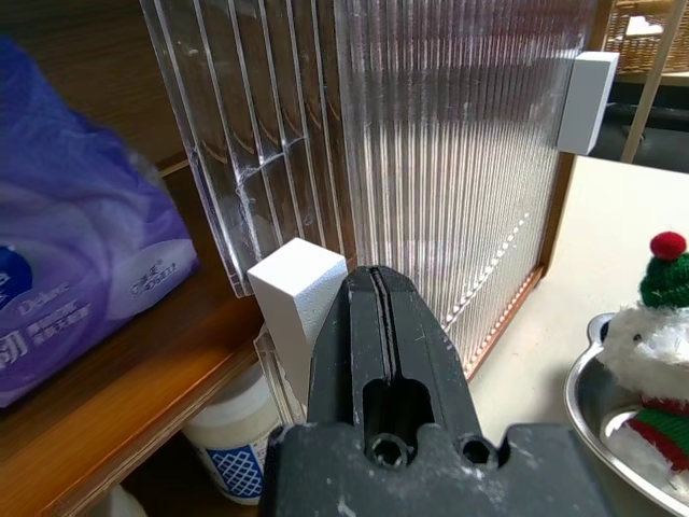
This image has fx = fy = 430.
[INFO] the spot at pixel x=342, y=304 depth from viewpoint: 4 inches
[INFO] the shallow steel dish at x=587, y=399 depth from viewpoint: 10 inches
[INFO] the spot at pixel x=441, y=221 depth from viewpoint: 7 inches
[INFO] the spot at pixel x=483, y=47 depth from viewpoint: 6 inches
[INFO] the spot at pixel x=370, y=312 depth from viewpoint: 3 inches
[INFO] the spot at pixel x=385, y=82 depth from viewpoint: 5 inches
